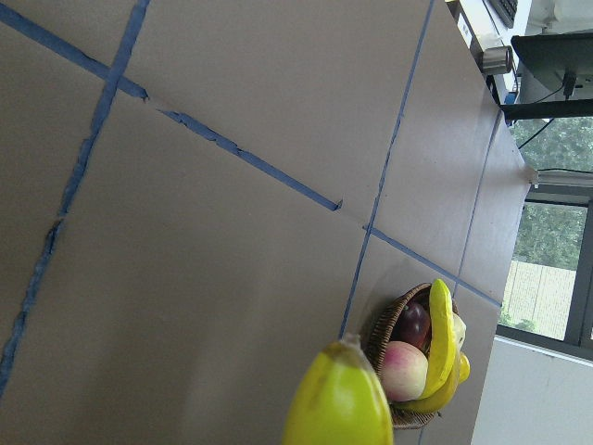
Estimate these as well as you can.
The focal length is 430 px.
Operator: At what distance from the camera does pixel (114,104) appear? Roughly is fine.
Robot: ~31 cm.
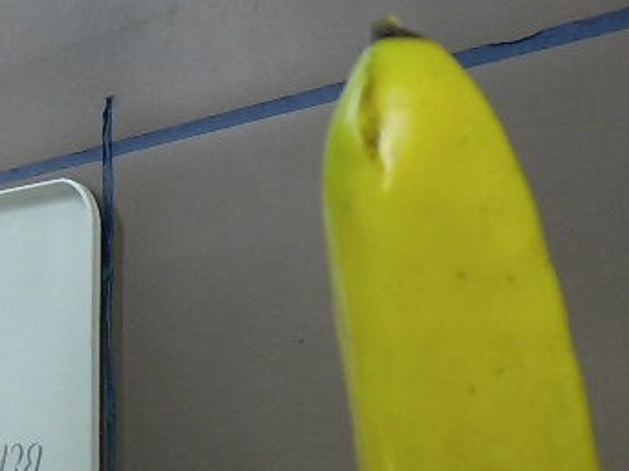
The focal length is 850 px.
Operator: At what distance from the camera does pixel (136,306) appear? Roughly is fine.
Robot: ~57 cm.
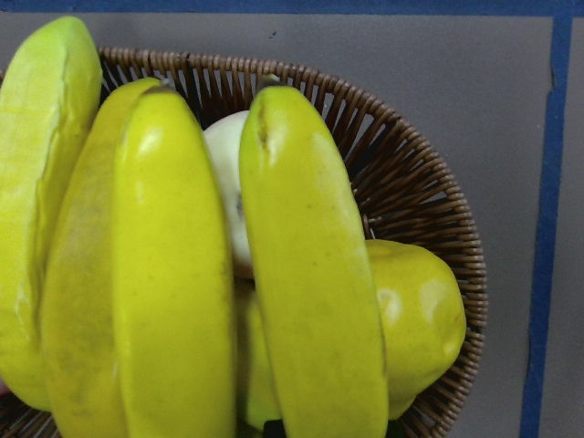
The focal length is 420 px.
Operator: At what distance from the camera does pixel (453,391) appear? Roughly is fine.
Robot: ~20 cm.
